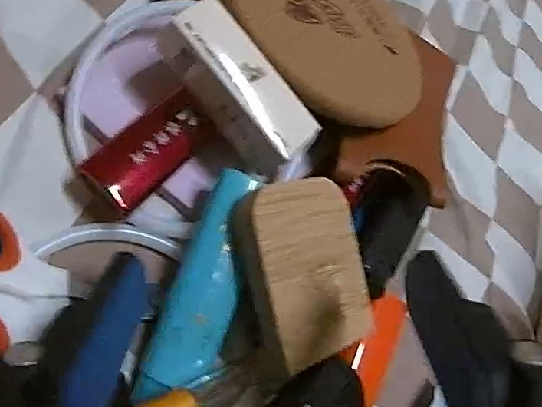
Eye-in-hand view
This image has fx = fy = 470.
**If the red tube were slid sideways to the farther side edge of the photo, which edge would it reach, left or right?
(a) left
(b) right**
(b) right

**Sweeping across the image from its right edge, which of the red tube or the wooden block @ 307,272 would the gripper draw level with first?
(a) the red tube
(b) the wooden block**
(b) the wooden block

